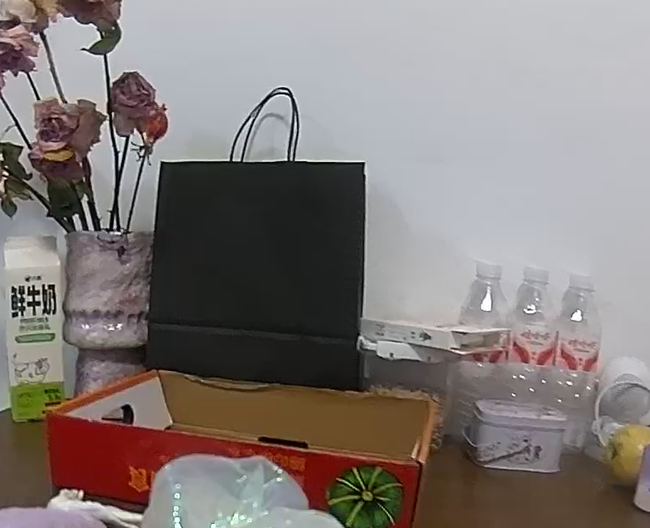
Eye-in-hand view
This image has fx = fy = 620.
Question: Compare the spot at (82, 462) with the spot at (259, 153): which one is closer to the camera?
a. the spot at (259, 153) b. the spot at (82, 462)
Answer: b. the spot at (82, 462)

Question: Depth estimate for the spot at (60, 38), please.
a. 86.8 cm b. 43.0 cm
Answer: a. 86.8 cm

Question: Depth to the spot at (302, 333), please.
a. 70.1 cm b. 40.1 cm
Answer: a. 70.1 cm

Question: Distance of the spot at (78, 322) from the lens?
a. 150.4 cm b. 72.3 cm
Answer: b. 72.3 cm

